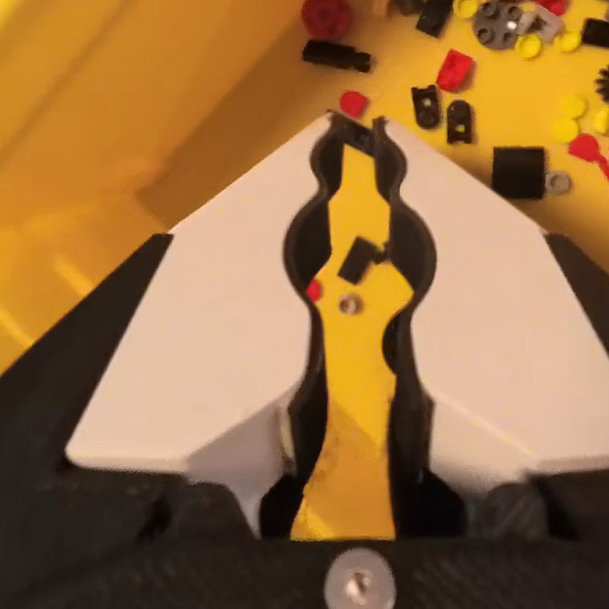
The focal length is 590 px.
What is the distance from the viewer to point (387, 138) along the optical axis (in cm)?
11.9

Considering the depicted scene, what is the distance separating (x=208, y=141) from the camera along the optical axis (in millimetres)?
205

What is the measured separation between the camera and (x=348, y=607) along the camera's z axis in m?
0.056

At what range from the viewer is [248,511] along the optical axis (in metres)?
0.080

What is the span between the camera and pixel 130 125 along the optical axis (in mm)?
172

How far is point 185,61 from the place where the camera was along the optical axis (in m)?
0.161

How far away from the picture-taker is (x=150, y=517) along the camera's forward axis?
0.219ft

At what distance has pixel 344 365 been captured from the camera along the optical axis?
221 millimetres
